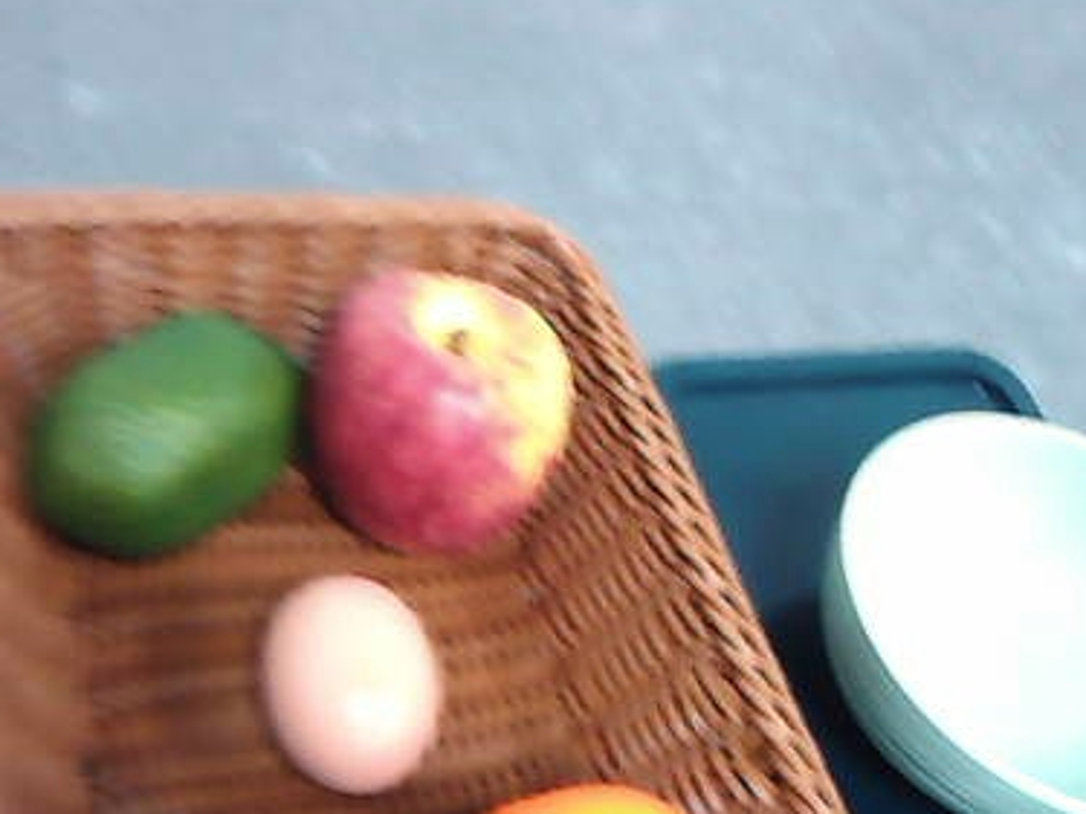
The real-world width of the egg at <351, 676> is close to 0.045 meters.
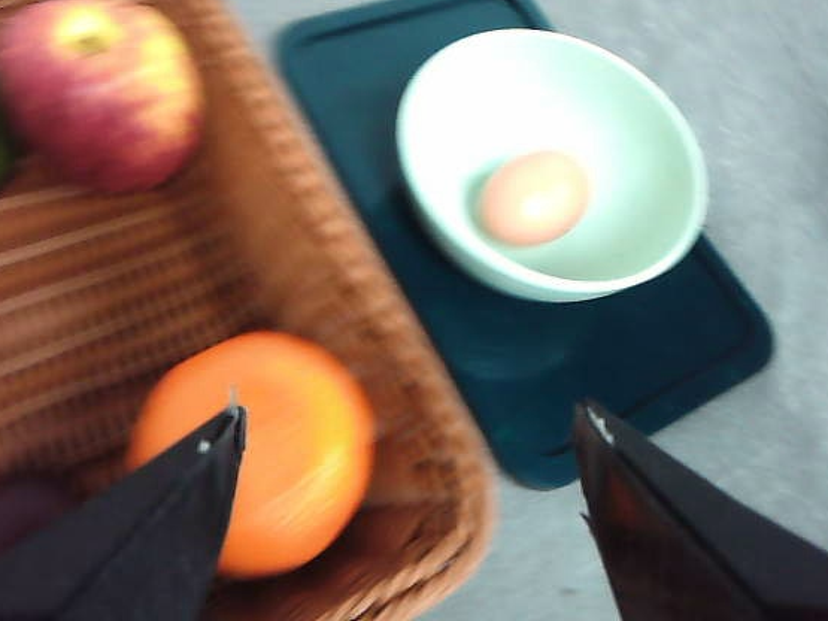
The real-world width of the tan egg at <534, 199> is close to 0.058 meters.
